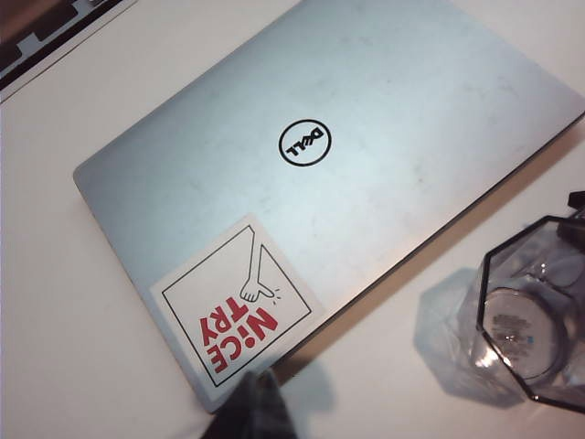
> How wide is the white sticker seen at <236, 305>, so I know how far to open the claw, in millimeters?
91 mm
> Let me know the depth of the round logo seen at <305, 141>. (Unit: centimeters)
31.1 cm
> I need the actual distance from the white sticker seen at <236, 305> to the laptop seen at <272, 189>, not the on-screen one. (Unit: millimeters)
86 mm
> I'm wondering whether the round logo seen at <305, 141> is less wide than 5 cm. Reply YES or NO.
YES
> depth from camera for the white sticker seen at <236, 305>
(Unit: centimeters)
27.8 cm
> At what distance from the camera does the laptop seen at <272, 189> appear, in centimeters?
30.2 cm
